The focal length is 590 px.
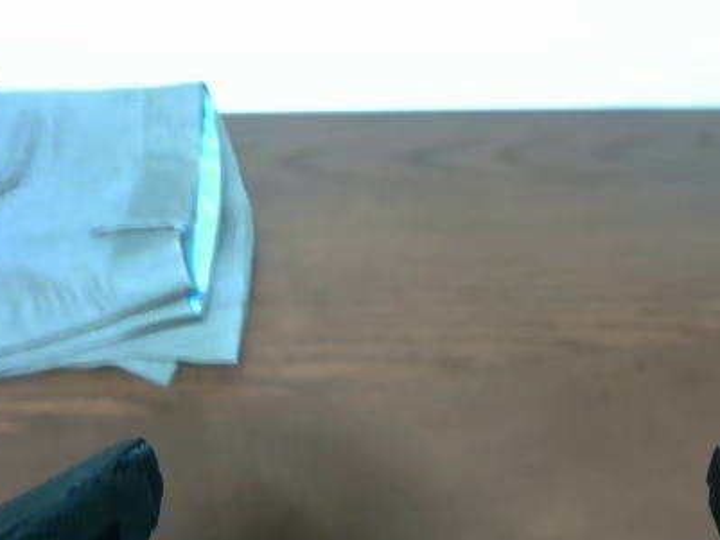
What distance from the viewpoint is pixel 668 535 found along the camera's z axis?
0.890 feet

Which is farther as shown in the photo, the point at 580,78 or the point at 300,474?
the point at 580,78

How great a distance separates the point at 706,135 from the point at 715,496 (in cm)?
64.7

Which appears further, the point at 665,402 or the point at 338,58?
the point at 338,58

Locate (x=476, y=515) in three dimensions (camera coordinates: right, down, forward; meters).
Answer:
(0.057, 0.120, 0.280)

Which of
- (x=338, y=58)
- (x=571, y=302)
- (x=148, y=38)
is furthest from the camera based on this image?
(x=338, y=58)

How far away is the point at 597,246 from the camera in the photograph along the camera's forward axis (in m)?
0.446

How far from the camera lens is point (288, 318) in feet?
1.233

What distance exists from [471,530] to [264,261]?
226 millimetres

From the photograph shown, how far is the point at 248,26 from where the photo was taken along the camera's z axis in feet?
1.715

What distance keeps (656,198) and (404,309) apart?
0.285 metres

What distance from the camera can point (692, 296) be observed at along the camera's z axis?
404 millimetres

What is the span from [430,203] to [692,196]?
0.841 ft

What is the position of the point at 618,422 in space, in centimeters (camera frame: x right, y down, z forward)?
(15.0, 8.8, 32.1)

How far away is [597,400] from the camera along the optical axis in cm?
33.2

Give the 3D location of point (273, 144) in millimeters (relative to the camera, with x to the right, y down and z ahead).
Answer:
(-75, -113, 536)

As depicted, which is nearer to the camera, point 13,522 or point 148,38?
point 13,522

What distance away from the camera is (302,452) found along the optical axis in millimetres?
305

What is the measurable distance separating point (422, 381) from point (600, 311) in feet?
0.475

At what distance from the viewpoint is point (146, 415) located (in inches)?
12.63

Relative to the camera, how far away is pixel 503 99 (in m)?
0.609

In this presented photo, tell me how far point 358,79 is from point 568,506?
0.432 m

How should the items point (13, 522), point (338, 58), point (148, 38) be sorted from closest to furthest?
point (13, 522) → point (148, 38) → point (338, 58)
